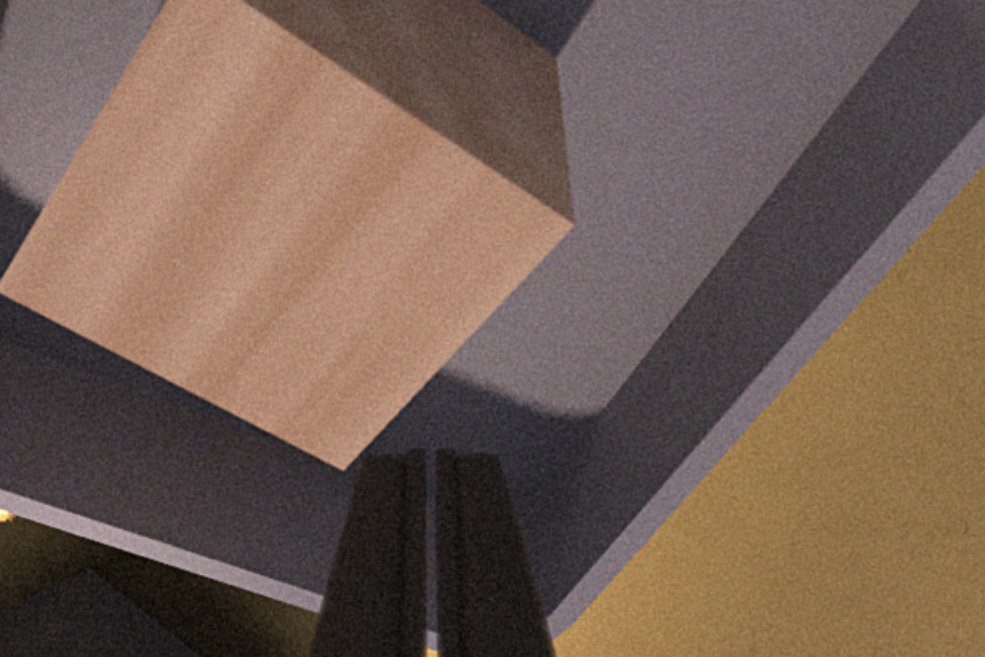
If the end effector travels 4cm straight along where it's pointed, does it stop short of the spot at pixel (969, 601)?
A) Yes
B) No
A
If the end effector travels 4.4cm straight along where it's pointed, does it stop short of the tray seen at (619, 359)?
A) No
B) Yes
B
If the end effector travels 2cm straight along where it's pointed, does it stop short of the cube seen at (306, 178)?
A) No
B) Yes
B
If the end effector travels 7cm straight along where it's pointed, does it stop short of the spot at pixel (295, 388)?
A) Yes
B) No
B
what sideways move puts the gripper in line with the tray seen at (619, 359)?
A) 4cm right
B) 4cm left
A
